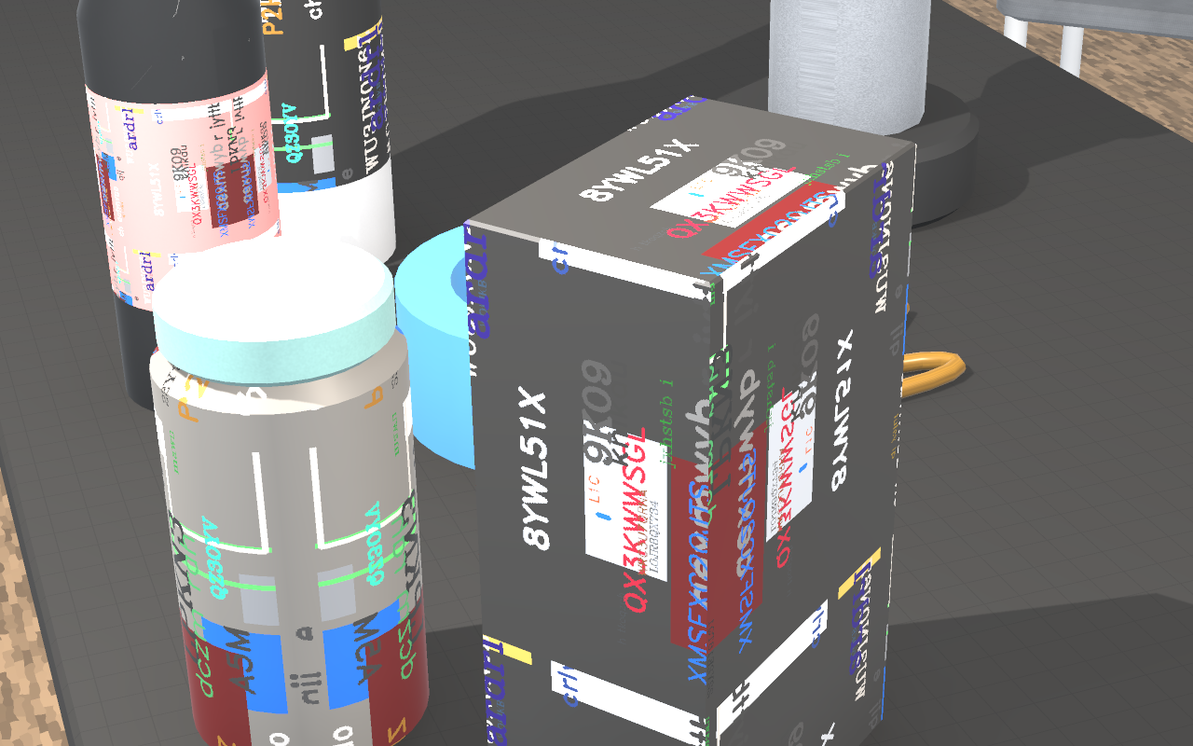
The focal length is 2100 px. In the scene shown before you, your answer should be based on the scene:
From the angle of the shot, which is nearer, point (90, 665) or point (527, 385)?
point (527, 385)

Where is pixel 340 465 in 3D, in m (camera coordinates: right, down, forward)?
(-0.062, 0.022, 0.509)

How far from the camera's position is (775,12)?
86.6 centimetres

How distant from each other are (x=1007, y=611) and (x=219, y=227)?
28.7cm

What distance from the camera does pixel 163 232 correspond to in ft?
2.296

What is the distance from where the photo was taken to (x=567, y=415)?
462 millimetres

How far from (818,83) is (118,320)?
303mm

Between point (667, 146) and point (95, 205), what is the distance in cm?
47.2

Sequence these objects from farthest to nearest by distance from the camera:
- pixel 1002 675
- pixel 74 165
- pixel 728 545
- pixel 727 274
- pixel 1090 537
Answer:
pixel 74 165 → pixel 1090 537 → pixel 1002 675 → pixel 728 545 → pixel 727 274

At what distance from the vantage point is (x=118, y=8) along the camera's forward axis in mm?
669

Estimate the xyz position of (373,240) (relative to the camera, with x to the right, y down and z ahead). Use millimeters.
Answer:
(-89, -53, 835)

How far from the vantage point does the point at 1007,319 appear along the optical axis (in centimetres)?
79.1

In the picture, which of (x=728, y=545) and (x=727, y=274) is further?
(x=728, y=545)

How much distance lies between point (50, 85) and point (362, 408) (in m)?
0.596

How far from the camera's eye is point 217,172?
2.278 feet

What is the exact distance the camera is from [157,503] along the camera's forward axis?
0.680 m

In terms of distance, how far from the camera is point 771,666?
498 mm
